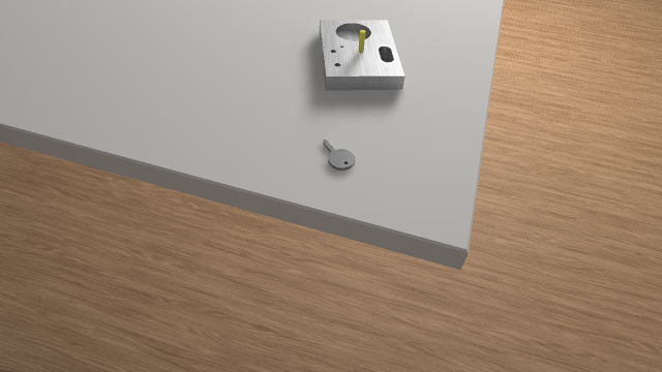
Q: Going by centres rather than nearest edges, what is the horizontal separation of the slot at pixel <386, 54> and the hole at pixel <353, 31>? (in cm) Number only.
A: 6
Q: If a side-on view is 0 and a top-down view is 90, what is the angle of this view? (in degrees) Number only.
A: 47
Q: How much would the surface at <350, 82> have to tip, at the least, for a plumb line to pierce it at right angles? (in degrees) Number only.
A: 89
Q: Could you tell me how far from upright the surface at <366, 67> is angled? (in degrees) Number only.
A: 90
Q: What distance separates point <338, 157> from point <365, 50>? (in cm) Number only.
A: 18
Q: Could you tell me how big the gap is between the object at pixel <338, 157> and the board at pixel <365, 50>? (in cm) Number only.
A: 9
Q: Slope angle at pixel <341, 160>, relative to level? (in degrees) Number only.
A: 1
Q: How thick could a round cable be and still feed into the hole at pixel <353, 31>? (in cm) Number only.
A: 5
